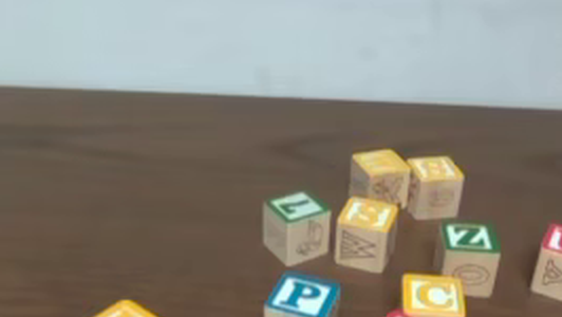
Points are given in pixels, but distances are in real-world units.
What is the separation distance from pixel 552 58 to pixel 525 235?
22.6cm

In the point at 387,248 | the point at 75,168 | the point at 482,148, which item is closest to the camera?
the point at 387,248

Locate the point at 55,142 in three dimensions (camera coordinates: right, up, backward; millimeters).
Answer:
(-177, 12, -545)

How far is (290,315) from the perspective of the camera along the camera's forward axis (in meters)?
0.319

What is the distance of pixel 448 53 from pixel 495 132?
8.3cm

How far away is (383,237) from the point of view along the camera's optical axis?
1.268 feet

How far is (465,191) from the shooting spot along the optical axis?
483 millimetres

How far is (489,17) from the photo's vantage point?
1.923 ft

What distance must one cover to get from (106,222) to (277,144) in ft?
0.522

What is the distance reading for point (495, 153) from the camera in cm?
53.8

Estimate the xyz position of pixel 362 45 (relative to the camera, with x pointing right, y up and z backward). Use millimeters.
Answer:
(71, 97, -605)

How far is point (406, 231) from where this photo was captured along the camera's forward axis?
0.437m

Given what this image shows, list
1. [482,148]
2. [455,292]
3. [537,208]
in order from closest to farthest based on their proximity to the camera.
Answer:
1. [455,292]
2. [537,208]
3. [482,148]

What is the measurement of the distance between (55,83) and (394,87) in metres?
0.311

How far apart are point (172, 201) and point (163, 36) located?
0.670 ft

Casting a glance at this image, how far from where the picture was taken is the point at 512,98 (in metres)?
0.616

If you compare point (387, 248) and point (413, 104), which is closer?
point (387, 248)

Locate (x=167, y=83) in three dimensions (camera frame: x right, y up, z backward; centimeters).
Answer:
(-10.3, 6.8, -63.6)

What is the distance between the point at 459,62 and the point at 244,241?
0.287 meters

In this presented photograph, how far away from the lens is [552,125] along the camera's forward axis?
1.915ft

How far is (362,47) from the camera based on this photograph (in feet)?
1.989

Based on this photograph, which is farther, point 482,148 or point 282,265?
point 482,148

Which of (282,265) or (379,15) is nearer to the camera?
(282,265)
